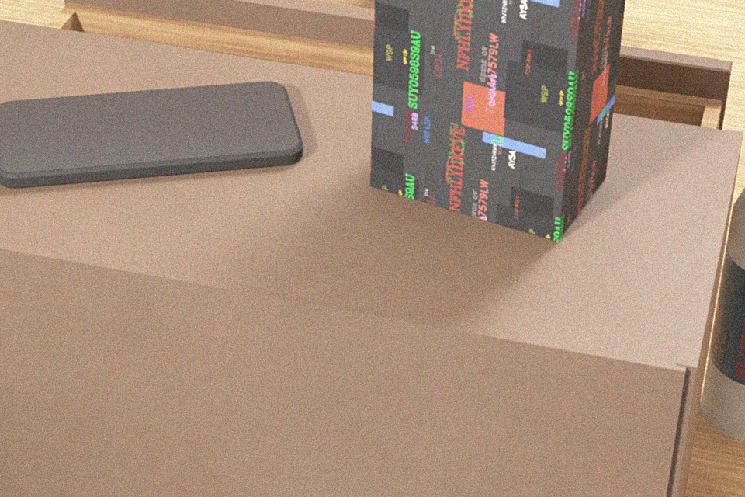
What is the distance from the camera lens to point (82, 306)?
0.81 meters

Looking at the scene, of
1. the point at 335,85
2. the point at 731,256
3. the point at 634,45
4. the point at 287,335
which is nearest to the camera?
the point at 287,335

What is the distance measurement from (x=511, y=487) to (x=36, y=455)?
23.1 cm

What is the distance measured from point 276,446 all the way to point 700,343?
7.81 inches

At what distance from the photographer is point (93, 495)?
2.879 feet

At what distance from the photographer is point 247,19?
1.03 m

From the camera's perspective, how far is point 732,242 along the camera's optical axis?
1.01m

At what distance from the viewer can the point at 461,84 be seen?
79.7cm

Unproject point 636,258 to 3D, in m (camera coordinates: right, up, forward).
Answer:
(0.117, -0.005, 0.809)

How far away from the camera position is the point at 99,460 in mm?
863

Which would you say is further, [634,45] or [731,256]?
[634,45]

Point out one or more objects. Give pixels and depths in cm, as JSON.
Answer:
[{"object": "phone", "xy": [147, 133], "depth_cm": 87.0}]

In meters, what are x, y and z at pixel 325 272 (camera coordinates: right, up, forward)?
(-0.020, -0.011, 0.795)

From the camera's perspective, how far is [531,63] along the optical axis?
0.78m

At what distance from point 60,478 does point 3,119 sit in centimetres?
17.4

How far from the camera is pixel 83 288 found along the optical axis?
31.71 inches

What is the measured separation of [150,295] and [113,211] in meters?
0.05

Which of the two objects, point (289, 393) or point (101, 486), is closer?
point (289, 393)
